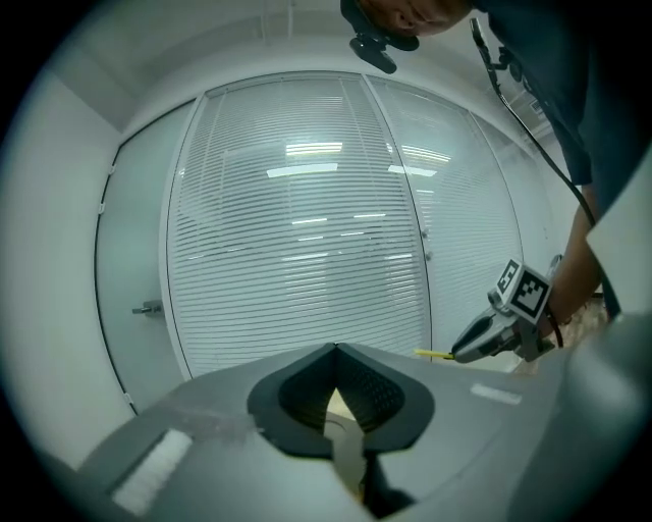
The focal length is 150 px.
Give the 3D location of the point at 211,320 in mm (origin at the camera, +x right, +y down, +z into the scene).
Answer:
(-458, 222, 487)

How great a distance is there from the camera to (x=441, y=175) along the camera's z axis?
2.184 ft

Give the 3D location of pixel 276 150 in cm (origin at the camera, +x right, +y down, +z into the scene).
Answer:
(-23.2, -49.0, 56.0)

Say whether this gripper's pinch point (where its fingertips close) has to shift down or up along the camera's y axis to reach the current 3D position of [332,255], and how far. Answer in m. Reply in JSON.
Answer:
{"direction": "up", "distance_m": 0.082}

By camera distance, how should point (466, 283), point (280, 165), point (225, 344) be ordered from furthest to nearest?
point (466, 283)
point (280, 165)
point (225, 344)

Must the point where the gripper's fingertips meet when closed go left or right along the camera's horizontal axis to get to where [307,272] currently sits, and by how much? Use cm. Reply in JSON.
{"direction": "left", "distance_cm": 9.0}

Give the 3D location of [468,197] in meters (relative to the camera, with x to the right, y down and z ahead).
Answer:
(0.817, -0.391, 0.687)

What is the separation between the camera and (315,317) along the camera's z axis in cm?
54.1

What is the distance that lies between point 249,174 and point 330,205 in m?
0.364

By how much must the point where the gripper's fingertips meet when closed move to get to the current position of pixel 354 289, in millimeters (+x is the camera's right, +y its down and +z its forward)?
(82, 44, 457)

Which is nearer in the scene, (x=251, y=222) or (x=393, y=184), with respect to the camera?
(x=251, y=222)

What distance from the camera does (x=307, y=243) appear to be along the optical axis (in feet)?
1.822

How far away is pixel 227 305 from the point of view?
0.501 meters

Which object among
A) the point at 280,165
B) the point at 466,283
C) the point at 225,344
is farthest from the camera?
the point at 466,283

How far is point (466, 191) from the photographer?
0.689 m

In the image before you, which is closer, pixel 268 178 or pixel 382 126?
pixel 268 178

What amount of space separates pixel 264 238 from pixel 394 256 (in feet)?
1.682

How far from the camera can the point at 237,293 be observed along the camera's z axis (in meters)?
0.510

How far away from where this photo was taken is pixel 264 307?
0.520 m

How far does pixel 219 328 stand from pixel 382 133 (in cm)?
117.4

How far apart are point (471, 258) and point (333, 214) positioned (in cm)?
76.8

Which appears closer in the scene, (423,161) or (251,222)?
(251,222)

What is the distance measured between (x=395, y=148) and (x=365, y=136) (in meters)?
0.167

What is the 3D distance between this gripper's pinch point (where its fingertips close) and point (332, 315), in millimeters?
462

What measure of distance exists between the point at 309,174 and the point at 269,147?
23.6cm

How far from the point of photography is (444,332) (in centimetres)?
60.7

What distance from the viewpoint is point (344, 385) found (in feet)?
0.262
